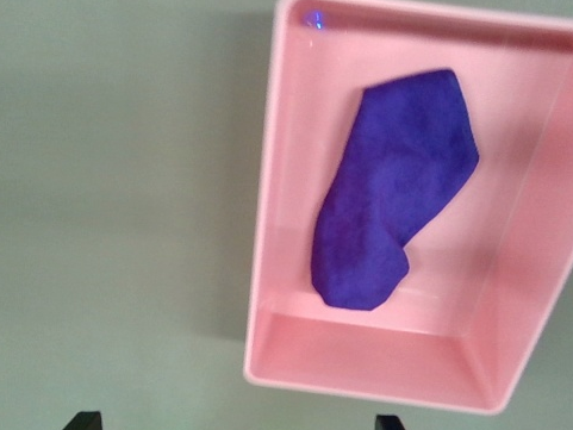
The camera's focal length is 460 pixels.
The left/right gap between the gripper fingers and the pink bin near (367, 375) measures 4 inches to the right.
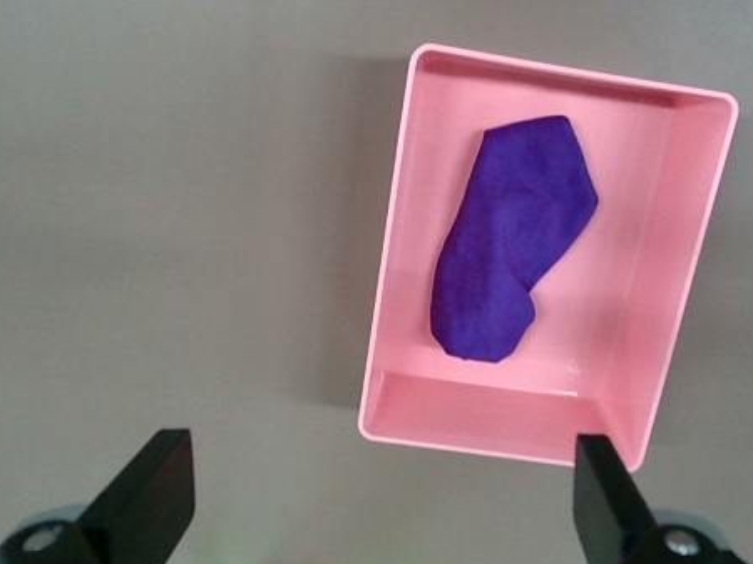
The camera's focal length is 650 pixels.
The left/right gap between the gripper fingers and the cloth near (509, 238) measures 3 inches to the right.
